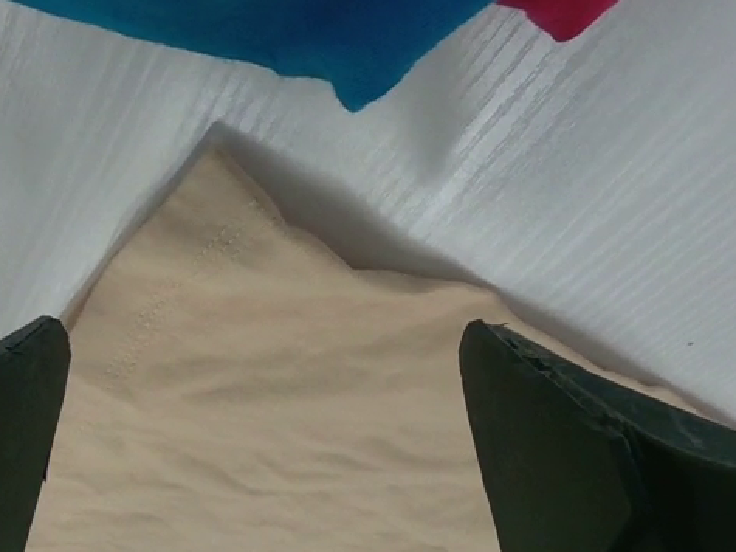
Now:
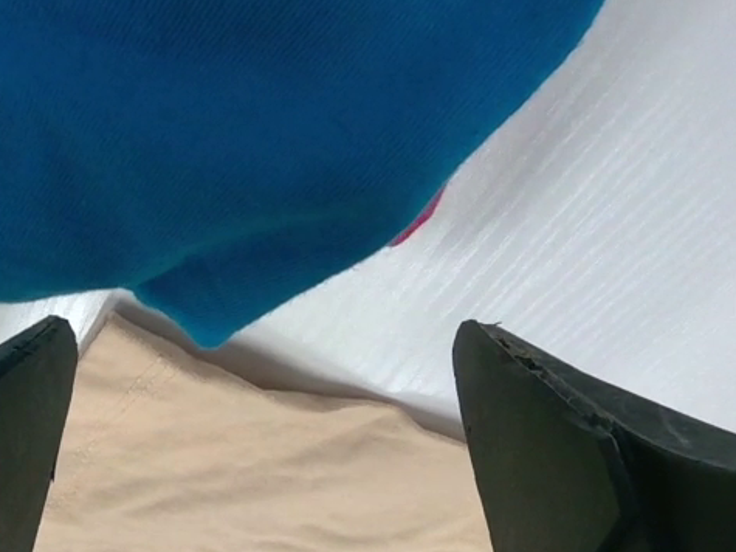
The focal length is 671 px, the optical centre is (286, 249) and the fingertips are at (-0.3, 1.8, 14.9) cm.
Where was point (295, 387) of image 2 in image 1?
[385, 264]
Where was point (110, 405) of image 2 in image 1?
[186, 261]
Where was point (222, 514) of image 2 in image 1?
[285, 411]
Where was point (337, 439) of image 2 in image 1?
[421, 326]
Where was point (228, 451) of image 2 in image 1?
[301, 332]
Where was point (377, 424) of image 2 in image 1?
[468, 311]
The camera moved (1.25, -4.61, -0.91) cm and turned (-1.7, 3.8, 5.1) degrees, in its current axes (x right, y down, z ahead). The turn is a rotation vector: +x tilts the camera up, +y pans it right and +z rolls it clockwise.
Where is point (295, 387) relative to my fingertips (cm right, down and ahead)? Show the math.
Same point in image 1: (385, 264)
Lens distortion: small
Corrected for the turn = (385, 264) rotated by (1.7, -3.8, -5.1) degrees = (340, 237)
Disparity in y = 237 − 387 = -150 px
Pixels from centre = 237 − 249 = -12 px
Depth = (focal length × move down − pixels from centre × move ahead) ÷ disparity = (671 × (-4.61) − (-12) × (-0.91)) ÷ (-150) = (-3093.31 − 10.92) ÷ (-150) = -3104.23 ÷ (-150) = 20.7 cm
Right of the camera = (x − centre x) × depth ÷ focal length = (295 − 286) × 20.7 ÷ 671 = 0.3 cm
Down from the camera = (y − centre y) × depth ÷ focal length = (387 − 249) × 20.7 ÷ 671 = 4.3 cm
From the fingertips = (right, down, depth) − fingertips = (0.3, 4.3, 20.7) − (-0.3, 1.8, 14.9) = (0.6, 2.5, 5.8) cm
Between the fingers? no
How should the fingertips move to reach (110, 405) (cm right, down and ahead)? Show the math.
Same point in image 1: (186, 261)
Lens distortion: small
Corrected for the turn = (186, 261) rotated by (1.7, -3.8, -5.1) degrees = (141, 252)
Disparity in y = 252 − 405 = -153 px
Pixels from centre = 252 − 249 = 3 px
Depth = (focal length × move down − pixels from centre × move ahead) ÷ disparity = (671 × (-4.61) − 3 × (-0.91)) ÷ (-153) = (-3093.31 − (-2.73)) ÷ (-153) = -3090.58 ÷ (-153) = 20.2 cm
Right of the camera = (x − centre x) × depth ÷ focal length = (110 − 286) × 20.2 ÷ 671 = -5.3 cm
Down from the camera = (y − centre y) × depth ÷ focal length = (405 − 249) × 20.2 ÷ 671 = 4.7 cm
From the fingertips = (right, down, depth) − fingertips = (-5.3, 4.7, 20.2) − (-0.3, 1.8, 14.9) = (-5.0, 2.9, 5.3) cm
Between the fingers? no
